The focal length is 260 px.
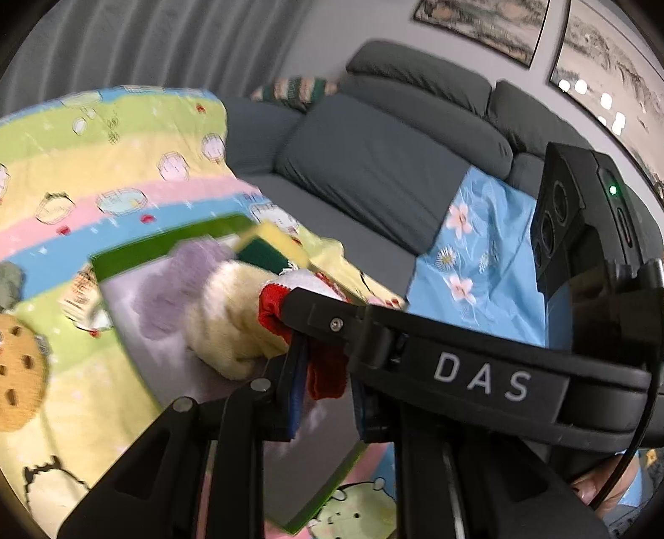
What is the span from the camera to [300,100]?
0.847 m

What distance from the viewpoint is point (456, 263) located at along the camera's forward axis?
0.625 meters

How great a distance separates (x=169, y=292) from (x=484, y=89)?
113.4 cm

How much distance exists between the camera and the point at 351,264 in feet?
1.602

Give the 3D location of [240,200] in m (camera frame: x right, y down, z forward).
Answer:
(-0.189, -0.141, 0.496)

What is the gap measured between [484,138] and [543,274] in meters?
0.825

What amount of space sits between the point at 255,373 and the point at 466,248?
603 millimetres

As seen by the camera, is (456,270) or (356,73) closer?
(456,270)

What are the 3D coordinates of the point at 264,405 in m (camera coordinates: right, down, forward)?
(-0.020, 0.041, 0.068)

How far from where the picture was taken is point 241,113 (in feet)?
2.011

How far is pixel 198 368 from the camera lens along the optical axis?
200 millimetres

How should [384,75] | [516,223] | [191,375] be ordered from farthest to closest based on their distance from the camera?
1. [384,75]
2. [516,223]
3. [191,375]

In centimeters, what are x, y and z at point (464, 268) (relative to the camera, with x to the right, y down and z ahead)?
(35.4, -0.4, 62.8)

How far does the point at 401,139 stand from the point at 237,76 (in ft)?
2.842

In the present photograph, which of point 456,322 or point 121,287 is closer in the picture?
point 121,287

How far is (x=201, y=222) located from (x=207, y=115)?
442 millimetres

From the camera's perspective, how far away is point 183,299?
196mm

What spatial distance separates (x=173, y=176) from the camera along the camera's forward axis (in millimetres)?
477

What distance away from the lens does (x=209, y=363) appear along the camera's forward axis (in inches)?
7.35

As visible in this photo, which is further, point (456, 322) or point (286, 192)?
point (286, 192)

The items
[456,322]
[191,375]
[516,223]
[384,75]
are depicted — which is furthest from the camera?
[384,75]

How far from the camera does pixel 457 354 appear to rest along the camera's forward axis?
0.149ft

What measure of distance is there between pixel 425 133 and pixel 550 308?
80.0cm
